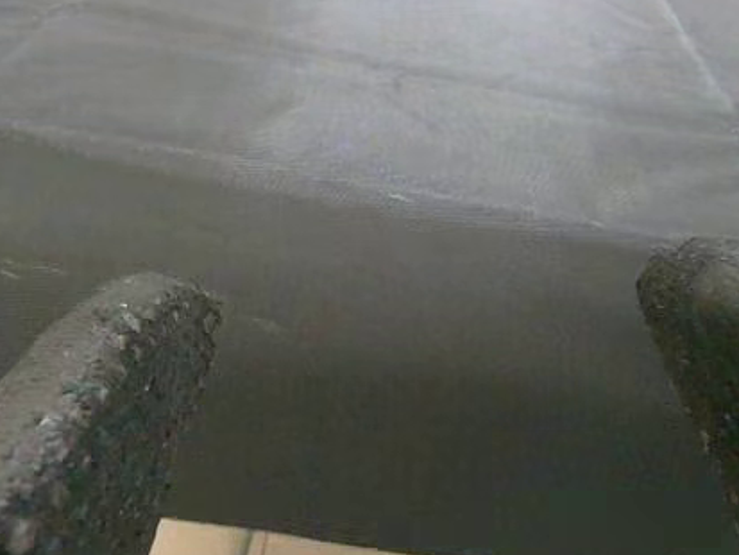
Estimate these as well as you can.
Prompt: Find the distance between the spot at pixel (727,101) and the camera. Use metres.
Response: The depth is 0.30 metres.

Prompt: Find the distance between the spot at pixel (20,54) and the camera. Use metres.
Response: The depth is 0.25 metres.

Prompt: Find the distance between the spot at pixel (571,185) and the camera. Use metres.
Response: The depth is 0.24 metres.

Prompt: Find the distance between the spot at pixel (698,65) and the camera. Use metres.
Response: The depth is 0.32 metres.

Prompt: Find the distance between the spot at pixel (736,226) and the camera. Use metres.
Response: The depth is 0.23 metres.

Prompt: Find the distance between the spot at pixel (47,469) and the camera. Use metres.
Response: The depth is 0.06 metres.

